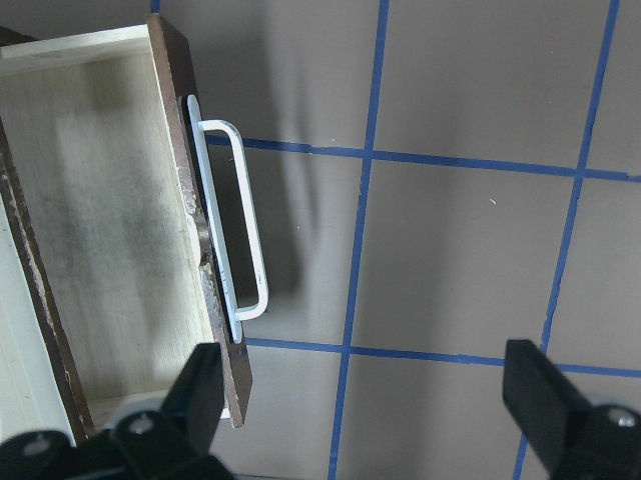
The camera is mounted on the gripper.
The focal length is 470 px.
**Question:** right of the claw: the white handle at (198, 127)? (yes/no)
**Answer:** No

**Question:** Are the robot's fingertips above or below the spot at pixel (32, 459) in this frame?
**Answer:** Above

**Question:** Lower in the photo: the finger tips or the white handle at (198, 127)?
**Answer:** The finger tips

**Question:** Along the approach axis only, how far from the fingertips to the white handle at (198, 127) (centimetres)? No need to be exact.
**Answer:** 22 cm

